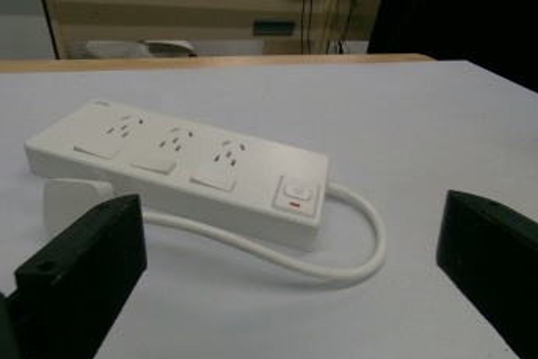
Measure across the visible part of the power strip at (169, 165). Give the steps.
Real size ≈ 20.9 cm
Endpoints: (43, 133), (322, 204)
Size in the image = sqrt((322 - 43)^2 + (204 - 133)^2) = 288 px
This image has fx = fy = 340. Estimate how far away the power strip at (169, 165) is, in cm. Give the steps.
Depth = focal length * real size / size in the image = 340 * 20.9 / 288 = 24.7 cm
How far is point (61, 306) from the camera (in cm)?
6.3
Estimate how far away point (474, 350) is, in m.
0.188
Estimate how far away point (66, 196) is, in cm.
19.5
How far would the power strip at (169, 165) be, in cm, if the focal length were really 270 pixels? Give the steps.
Depth = focal length * real size / size in the image = 270 * 20.9 / 288 = 19.6 cm
